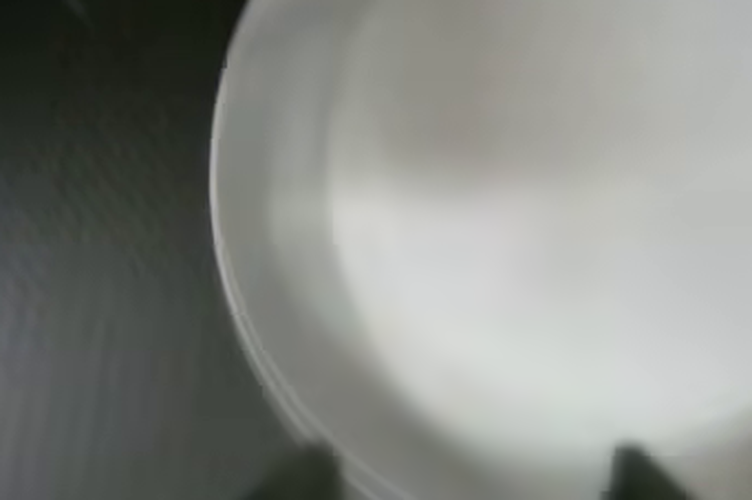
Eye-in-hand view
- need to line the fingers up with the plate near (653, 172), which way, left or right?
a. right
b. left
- a
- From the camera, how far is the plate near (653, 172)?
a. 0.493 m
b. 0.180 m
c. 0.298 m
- b
